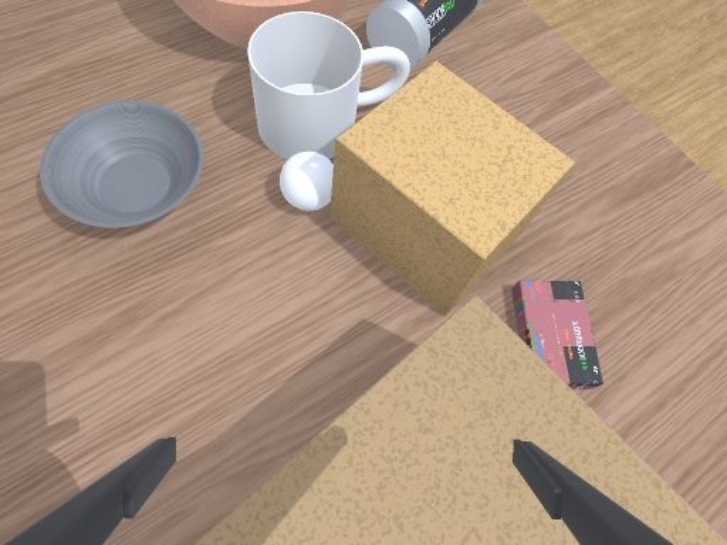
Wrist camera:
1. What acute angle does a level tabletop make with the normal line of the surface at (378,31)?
0°
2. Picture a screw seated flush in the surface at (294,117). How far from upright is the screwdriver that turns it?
90°
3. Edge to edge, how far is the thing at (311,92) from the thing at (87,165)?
4.4 centimetres
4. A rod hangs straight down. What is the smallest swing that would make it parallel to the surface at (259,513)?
90°
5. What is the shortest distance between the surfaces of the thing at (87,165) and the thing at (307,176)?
5.0 centimetres
